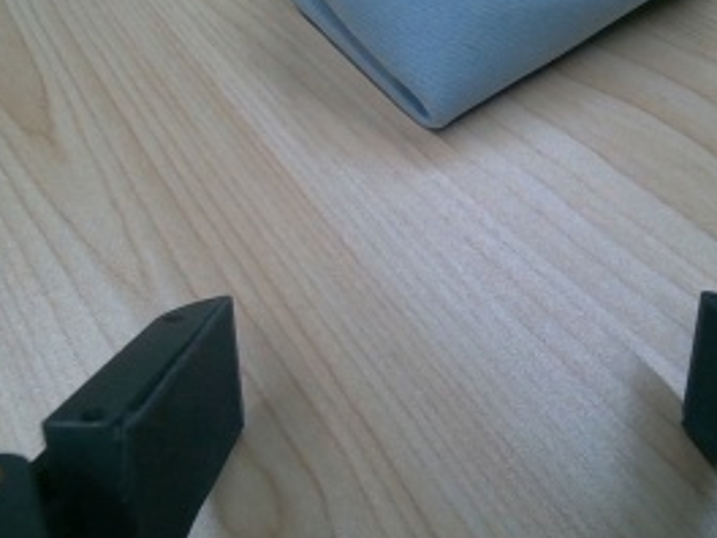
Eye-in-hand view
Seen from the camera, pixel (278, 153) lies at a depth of 13.1 centimeters.
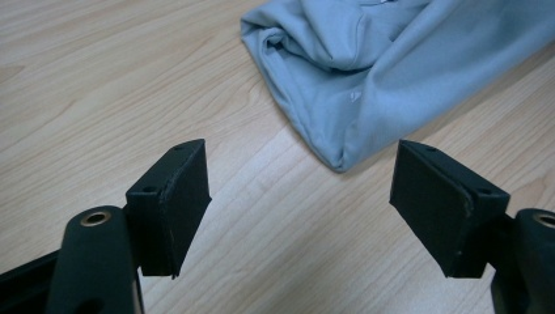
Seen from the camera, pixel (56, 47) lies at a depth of 22.9 centimeters.
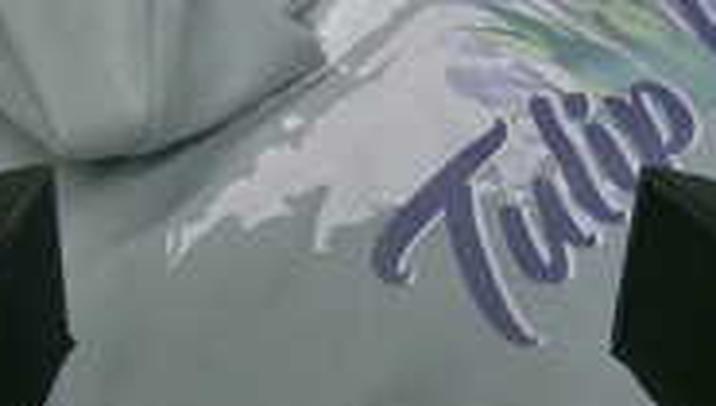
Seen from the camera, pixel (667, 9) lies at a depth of 20.9 centimeters.
